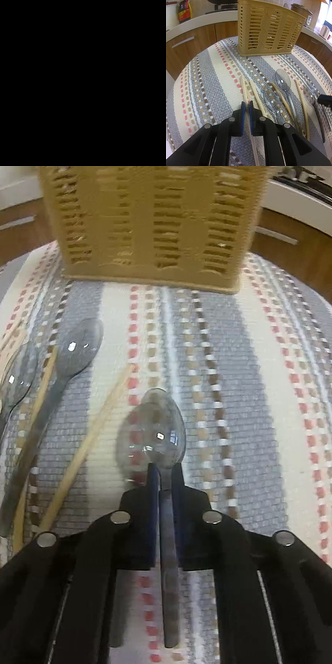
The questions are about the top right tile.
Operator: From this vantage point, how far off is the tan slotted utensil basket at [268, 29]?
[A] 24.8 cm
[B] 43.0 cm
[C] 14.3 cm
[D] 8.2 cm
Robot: C
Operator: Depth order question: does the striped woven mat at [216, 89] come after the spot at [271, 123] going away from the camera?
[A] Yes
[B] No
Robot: A
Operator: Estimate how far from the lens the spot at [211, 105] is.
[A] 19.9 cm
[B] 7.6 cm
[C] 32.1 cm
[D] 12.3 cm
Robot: D
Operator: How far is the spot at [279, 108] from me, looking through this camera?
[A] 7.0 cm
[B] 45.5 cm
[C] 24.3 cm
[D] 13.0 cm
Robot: D
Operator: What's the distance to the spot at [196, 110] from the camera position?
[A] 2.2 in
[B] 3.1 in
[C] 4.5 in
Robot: C
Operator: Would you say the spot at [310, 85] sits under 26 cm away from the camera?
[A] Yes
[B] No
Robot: A
